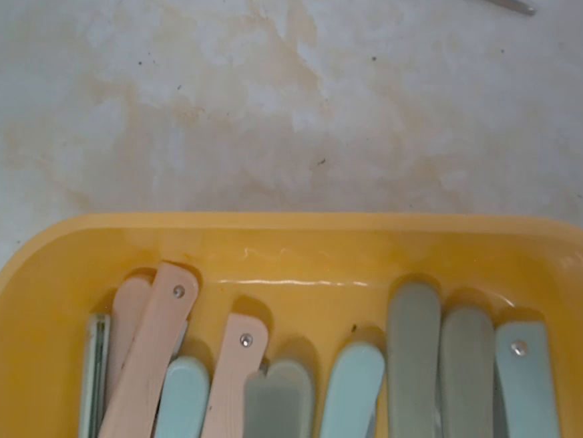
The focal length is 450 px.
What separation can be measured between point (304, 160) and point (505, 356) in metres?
0.123

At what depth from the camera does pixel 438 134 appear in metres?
0.222

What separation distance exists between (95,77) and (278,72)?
0.104 metres

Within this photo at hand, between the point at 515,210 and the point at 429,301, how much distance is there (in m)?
0.060

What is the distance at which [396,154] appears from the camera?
22.3 centimetres

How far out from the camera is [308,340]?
210mm

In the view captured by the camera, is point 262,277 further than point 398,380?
Yes

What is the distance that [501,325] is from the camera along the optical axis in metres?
0.196

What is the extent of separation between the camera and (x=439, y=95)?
0.739ft

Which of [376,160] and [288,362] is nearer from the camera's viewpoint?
[288,362]

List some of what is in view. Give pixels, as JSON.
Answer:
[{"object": "olive-grey fruit knife", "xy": [275, 419]}]

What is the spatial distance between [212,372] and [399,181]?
124 mm

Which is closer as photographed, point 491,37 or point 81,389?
point 81,389

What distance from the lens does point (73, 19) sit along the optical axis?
26.1 centimetres

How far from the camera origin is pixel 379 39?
0.234 metres

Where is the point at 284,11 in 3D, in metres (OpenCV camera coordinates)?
(-0.004, -0.100, 0.243)

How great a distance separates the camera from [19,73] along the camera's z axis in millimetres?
259

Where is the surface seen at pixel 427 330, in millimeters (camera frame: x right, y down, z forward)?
(57, 45, 192)
